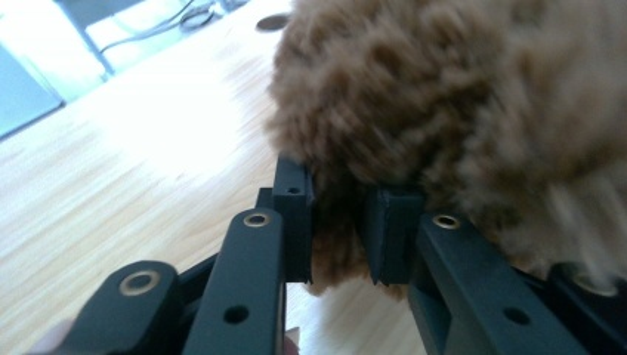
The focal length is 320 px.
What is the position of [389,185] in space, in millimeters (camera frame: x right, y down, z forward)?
(21, 2, 88)

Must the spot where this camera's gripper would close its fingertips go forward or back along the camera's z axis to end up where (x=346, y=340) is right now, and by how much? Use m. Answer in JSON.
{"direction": "forward", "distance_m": 0.058}

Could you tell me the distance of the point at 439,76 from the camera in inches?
3.01

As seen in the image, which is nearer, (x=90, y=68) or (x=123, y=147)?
(x=123, y=147)

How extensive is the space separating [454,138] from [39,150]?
0.391 m

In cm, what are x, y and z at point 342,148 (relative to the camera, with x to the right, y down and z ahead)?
(0.8, -0.8, 8.9)

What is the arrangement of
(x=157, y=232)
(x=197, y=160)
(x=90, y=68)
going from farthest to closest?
(x=90, y=68) > (x=197, y=160) > (x=157, y=232)

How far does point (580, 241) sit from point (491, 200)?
0.062 ft

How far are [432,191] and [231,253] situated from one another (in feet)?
0.177

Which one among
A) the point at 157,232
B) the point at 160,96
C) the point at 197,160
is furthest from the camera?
the point at 160,96

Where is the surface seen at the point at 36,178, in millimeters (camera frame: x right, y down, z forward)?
(-254, 0, 292)

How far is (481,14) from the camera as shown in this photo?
0.073 m

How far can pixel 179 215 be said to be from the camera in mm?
240

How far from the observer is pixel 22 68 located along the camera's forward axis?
134.8 cm

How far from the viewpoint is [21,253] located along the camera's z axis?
0.239 m

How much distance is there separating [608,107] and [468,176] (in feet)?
0.096

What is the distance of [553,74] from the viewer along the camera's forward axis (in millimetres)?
67

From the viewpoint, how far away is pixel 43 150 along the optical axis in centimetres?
31.7

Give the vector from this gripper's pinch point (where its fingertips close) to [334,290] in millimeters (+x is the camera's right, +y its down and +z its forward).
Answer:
(3, 59, 75)

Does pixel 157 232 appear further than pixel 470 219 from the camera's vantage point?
Yes

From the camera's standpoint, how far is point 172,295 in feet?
0.192

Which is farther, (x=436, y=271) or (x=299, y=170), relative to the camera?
(x=299, y=170)

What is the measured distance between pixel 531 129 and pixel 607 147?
0.043 ft

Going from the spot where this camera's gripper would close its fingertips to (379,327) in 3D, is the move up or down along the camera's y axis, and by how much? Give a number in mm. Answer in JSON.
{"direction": "down", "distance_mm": 74}

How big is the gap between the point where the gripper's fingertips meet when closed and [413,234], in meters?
0.034

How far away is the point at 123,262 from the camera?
0.221 m
